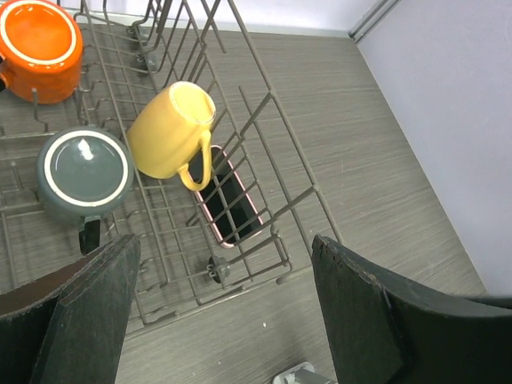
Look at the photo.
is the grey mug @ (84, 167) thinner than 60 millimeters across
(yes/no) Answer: no
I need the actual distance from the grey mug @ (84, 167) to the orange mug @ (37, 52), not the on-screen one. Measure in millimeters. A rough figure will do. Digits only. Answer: 145
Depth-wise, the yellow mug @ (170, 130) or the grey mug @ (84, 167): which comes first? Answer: grey mug
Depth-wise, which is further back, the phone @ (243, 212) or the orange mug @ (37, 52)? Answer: phone
